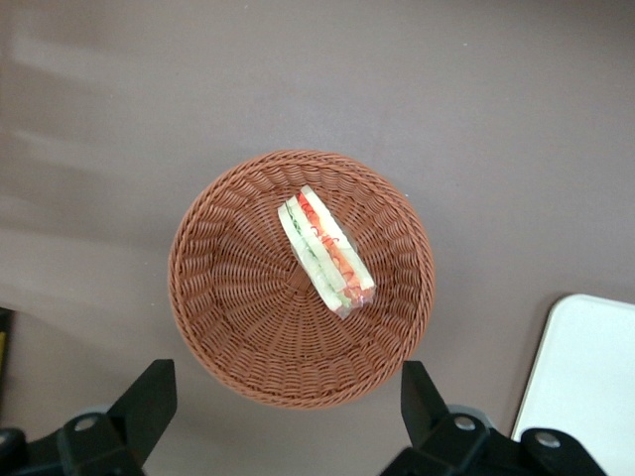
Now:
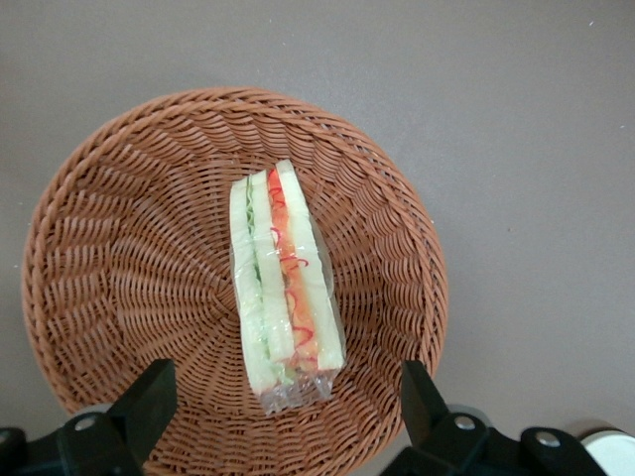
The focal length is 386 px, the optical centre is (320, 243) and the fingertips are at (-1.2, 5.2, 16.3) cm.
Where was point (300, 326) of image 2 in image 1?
[345, 272]
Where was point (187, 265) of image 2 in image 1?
[262, 269]
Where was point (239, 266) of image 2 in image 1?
[300, 253]
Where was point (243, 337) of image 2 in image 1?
[317, 288]
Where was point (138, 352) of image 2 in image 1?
[245, 335]
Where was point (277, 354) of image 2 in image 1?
[338, 288]
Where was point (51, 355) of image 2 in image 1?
[200, 346]
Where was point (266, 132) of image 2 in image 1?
[289, 173]
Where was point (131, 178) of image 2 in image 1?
[215, 225]
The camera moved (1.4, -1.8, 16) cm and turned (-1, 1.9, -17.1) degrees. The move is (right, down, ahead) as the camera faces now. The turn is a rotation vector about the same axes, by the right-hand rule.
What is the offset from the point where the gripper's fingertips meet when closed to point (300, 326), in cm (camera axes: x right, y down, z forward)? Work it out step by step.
Match in image 1: (345, 272)
Lens distortion: small
Without the rotation = (345, 272) rotated by (1, -1.9, 17.1) degrees = (324, 269)
Shift in y = 269 − 326 = -57 px
Pixels from centre = 269 − 243 = 26 px
Depth = (focal length × move down − pixels from centre × move ahead) ÷ shift = (386 × (-1.8) − 26 × 16) ÷ (-57) = (-694.8 − 416) ÷ (-57) = -1110.8 ÷ (-57) = 19.5 cm
Right of the camera = (x − centre x) × depth ÷ focal length = (300 − 320) × 19.5 ÷ 386 = -1.0 cm
Down from the camera = (y − centre y) × depth ÷ focal length = (326 − 243) × 19.5 ÷ 386 = 4.2 cm
From the fingertips = (right, down, depth) − fingertips = (-1.0, 4.2, 19.5) − (-1.2, 5.2, 16.3) = (0.2, -1.0, 3.2) cm
Would closing now pinch that exact spot? no
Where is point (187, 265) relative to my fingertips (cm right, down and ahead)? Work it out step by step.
Match in image 1: (262, 269)
Lens distortion: small
Without the rotation = (262, 269) rotated by (1, -1.9, 17.1) degrees = (245, 242)
Shift in x = 245 − 187 = 58 px
Pixels from centre = 245 − 320 = -75 px
Depth = (focal length × move right − pixels from centre × move ahead) ÷ shift = (386 × 1.4 − (-75) × 16) ÷ 58 = (540.4 − (-1200)) ÷ 58 = 1740.4 ÷ 58 = 30.0 cm
Right of the camera = (x − centre x) × depth ÷ focal length = (187 − 320) × 30.0 ÷ 386 = -10.3 cm
Down from the camera = (y − centre y) × depth ÷ focal length = (265 − 243) × 30.0 ÷ 386 = 1.7 cm
From the fingertips = (right, down, depth) − fingertips = (-10.3, 1.7, 30.0) − (-1.2, 5.2, 16.3) = (-9.1, -3.5, 13.7) cm
Would closing now pinch that exact spot? no
